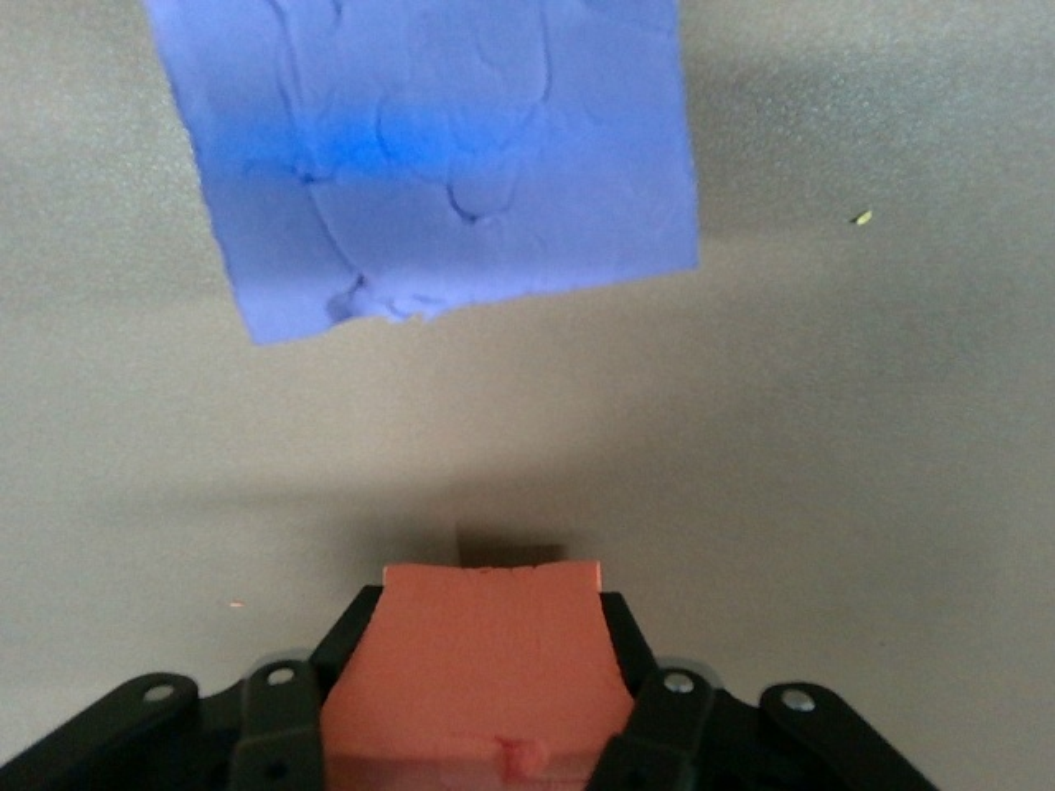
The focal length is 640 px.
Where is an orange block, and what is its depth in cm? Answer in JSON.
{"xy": [482, 683], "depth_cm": 12.2}
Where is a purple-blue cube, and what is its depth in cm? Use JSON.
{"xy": [407, 157], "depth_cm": 7.4}
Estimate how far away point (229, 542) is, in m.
0.165
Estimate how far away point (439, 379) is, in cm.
15.0
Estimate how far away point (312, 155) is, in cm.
7.4
